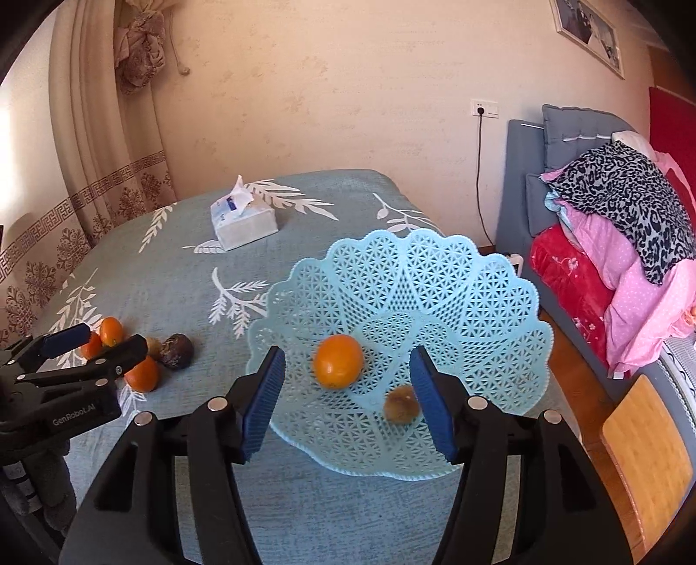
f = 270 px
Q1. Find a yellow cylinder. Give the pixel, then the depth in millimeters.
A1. The camera can't see the yellow cylinder from here.

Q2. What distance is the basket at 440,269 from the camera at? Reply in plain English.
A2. Its depth is about 243 millimeters.

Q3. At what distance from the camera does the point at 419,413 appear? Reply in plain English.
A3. It's 168 millimeters away.

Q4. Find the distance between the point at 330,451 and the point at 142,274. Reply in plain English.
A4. It's about 416 millimeters.

